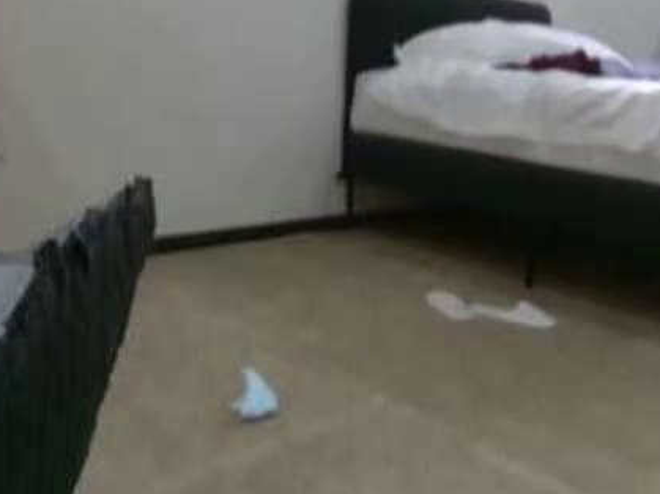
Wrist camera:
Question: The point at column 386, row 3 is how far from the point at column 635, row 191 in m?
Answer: 1.42

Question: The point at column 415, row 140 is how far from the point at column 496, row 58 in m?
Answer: 0.47

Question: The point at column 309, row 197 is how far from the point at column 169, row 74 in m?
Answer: 0.71

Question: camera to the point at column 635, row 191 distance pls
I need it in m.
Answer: 2.26

